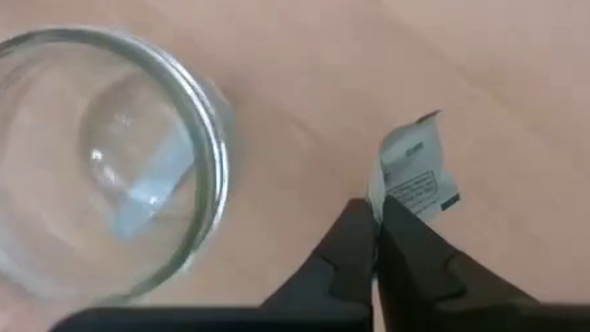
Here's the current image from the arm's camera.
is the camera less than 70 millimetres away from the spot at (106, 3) No
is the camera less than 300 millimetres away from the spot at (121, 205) Yes
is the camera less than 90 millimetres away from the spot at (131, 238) No
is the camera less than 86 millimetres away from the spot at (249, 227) No
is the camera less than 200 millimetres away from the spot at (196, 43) Yes
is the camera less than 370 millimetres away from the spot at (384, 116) Yes
